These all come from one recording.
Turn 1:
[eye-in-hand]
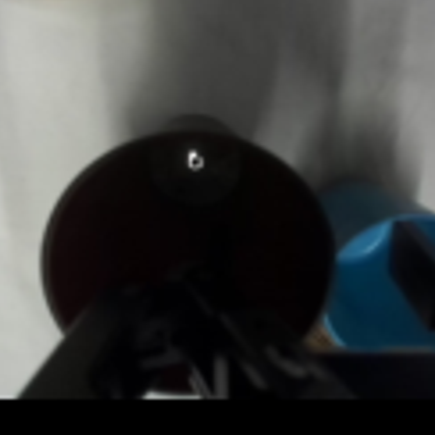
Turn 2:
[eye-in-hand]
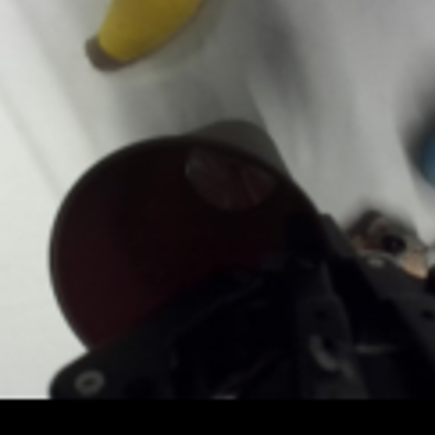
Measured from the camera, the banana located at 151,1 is 22 cm away.
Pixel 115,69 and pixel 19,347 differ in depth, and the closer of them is pixel 115,69.
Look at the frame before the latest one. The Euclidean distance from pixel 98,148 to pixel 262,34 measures 12 cm.
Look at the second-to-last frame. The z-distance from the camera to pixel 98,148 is 26 cm.
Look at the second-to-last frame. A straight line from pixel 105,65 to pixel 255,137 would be 9 cm long.
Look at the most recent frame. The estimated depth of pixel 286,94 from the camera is 26 cm.
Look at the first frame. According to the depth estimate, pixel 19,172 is 26 cm from the camera.
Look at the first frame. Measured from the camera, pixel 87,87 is 24 cm away.
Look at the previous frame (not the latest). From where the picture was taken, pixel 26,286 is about 29 cm away.
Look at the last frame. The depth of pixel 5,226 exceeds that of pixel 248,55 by 5 cm.
